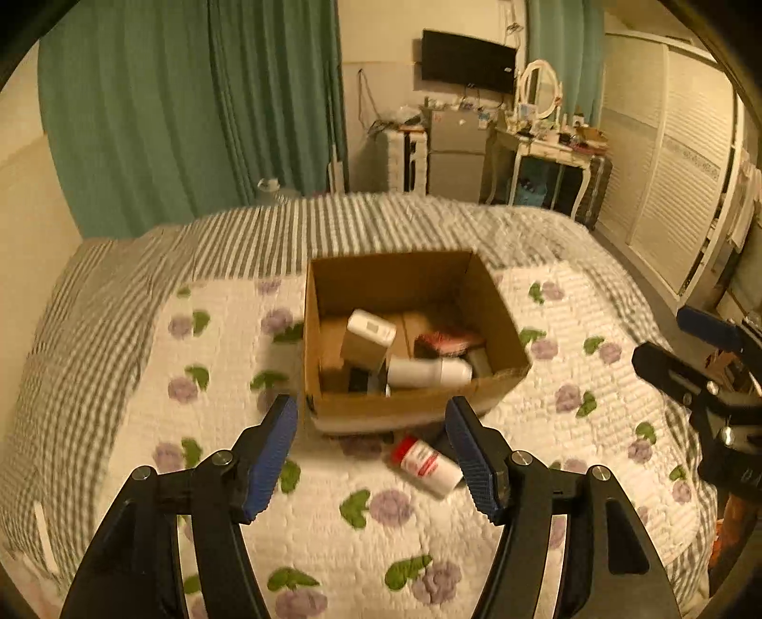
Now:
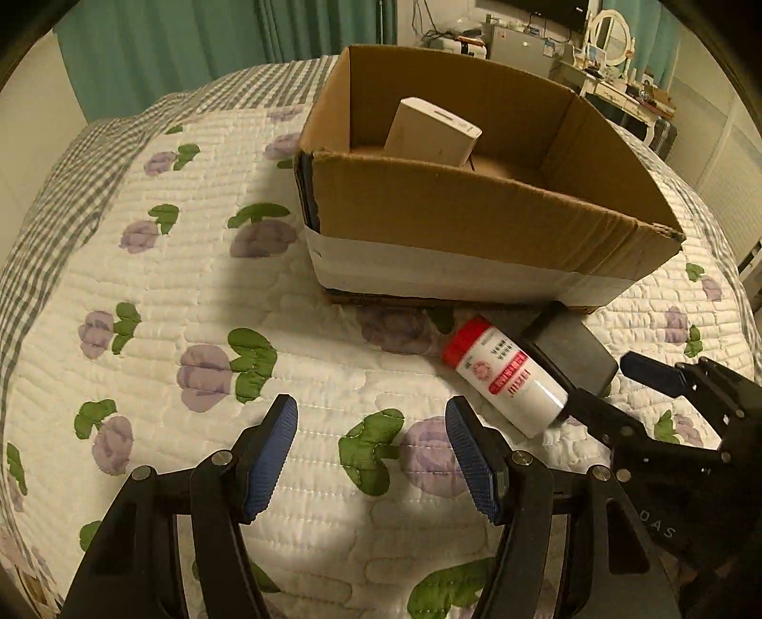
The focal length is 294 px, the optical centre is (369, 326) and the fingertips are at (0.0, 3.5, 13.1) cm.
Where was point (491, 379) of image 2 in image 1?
[417, 470]
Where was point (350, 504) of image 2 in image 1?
[348, 535]
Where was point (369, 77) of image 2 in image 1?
[328, 283]
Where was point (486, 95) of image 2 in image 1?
[406, 274]
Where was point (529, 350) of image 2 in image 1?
[440, 449]
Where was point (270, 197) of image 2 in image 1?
[273, 366]
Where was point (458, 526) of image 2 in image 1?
[405, 540]
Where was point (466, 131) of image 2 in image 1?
[385, 339]
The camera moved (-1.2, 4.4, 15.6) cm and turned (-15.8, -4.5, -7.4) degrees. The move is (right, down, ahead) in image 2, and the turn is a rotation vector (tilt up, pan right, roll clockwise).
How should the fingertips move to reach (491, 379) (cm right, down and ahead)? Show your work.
In image 1: (417, 470)
Lens distortion: too large to triangulate
Depth ≈ 14.8 cm
Right of the camera ≈ 6.6 cm
Down from the camera ≈ 2.9 cm
Offset = (right, down, depth) - fingertips = (6.6, 2.9, 14.8) - (0.0, 3.5, 13.1) = (6.6, -0.6, 1.7) cm
If I closed now, would that point be between the fingertips? no
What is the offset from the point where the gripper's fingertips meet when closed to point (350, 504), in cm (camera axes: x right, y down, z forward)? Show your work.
In image 1: (348, 535)
Lens distortion: too large to triangulate
Depth ≈ 12.1 cm
Right of the camera ≈ -0.9 cm
Down from the camera ≈ 8.4 cm
Offset = (right, down, depth) - fingertips = (-0.9, 8.4, 12.1) - (0.0, 3.5, 13.1) = (-0.9, 4.9, -1.0) cm
If I closed now, would that point be between the fingertips? no
